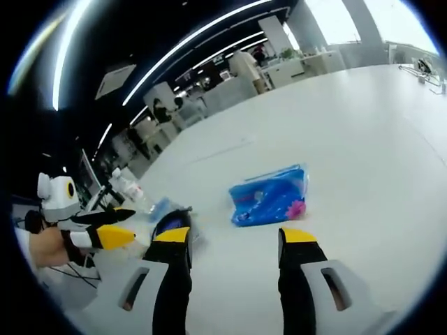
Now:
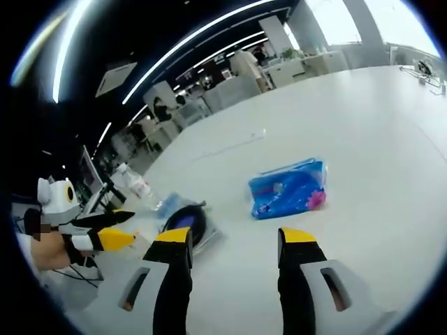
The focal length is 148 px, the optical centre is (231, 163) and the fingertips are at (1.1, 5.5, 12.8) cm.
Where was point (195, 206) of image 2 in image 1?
[182, 211]
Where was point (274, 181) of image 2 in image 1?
[255, 188]
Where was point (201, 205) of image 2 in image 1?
[188, 210]
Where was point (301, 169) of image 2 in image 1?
[283, 177]
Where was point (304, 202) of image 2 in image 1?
[283, 211]
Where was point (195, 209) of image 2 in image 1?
[182, 214]
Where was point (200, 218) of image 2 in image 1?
[186, 222]
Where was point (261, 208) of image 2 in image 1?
[242, 215]
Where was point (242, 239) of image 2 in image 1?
[222, 246]
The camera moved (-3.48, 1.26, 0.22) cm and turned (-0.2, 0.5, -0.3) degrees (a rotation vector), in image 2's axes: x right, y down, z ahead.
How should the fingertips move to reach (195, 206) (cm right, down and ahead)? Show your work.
In image 1: (182, 211)
Lens distortion: too large to triangulate
Depth by eye: about 30.0 cm
Right of the camera: about -7.9 cm
Down from the camera: about 9.3 cm
From the fingertips = (right, down, depth) - fingertips = (-7.9, 9.3, 30.0) - (1.1, 5.5, 12.8) = (-9.0, 3.8, 17.2) cm
Between the fingers? no
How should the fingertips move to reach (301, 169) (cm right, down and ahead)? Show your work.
In image 1: (283, 177)
Lens distortion: too large to triangulate
Depth by eye: about 22.5 cm
Right of the camera: about 11.4 cm
Down from the camera: about 1.1 cm
From the fingertips = (right, down, depth) - fingertips = (11.4, 1.1, 22.5) - (1.1, 5.5, 12.8) = (10.3, -4.4, 9.7) cm
Between the fingers? no
